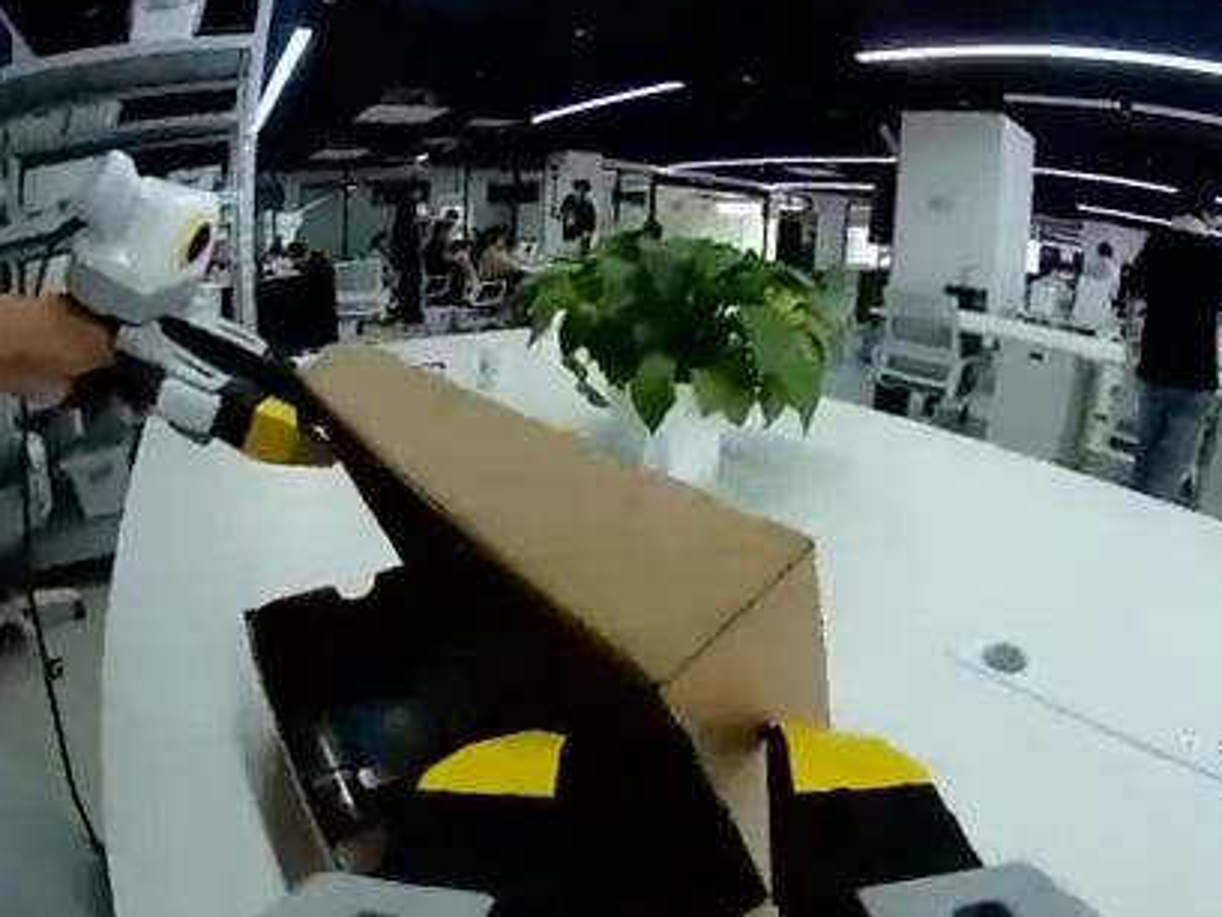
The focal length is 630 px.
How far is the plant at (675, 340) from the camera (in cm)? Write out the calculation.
Actual span ~ 18.0 cm
Edges: (667, 413), (688, 241)
Span in the image = sqrt((688 - 667)**2 + (413 - 241)**2) = 173 px
Depth = focal length * actual span / span in the image = 630 * 18.0 / 173 = 65.5 cm
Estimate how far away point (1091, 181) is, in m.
4.910
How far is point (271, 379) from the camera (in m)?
0.304
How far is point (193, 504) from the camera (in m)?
0.615
